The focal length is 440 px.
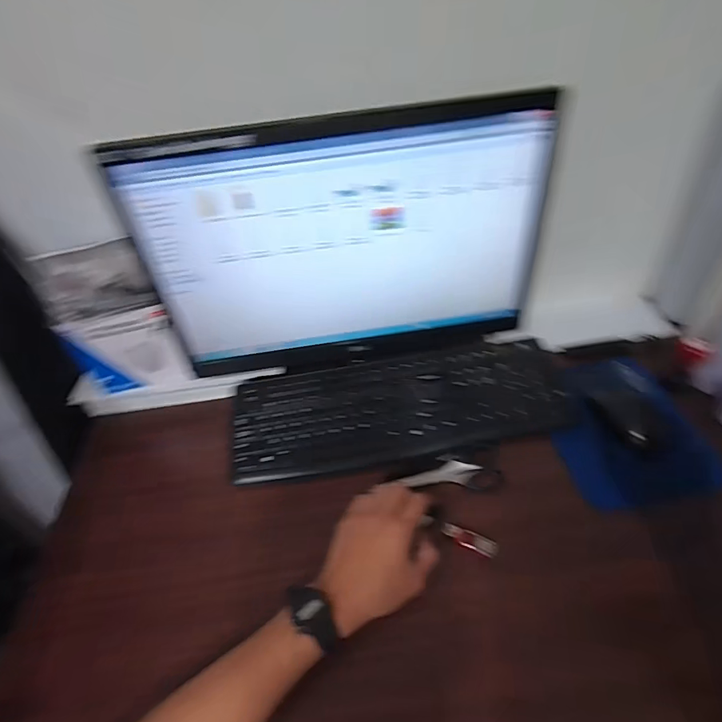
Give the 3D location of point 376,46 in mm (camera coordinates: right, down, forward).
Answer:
(29, -551, 804)

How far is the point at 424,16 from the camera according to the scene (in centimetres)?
77.7

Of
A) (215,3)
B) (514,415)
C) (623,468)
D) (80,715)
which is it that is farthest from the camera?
(215,3)

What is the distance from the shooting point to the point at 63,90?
555 millimetres

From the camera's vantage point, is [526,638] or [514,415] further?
[514,415]

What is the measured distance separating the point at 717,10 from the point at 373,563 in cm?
76.4

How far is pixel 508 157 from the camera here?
0.447m

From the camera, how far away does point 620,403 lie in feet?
1.838

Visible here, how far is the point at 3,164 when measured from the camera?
519mm

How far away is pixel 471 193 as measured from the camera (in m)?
0.468

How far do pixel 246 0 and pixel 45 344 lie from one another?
1.986ft

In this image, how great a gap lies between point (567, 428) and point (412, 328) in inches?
9.32

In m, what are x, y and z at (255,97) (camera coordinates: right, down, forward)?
(-0.179, -0.445, 0.771)

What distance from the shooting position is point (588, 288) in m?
0.741

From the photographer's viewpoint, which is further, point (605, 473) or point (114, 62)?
point (114, 62)

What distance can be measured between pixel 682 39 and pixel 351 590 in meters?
0.786

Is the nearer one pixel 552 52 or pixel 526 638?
pixel 526 638

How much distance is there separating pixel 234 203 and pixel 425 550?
0.398 metres

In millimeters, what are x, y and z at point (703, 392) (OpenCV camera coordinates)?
(462, 45, 583)

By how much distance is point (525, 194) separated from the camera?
18.46 inches

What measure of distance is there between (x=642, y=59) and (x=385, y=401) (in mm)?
597

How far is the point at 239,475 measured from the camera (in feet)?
1.727

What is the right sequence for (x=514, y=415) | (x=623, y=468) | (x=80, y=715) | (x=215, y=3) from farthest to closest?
(x=215, y=3) → (x=514, y=415) → (x=623, y=468) → (x=80, y=715)
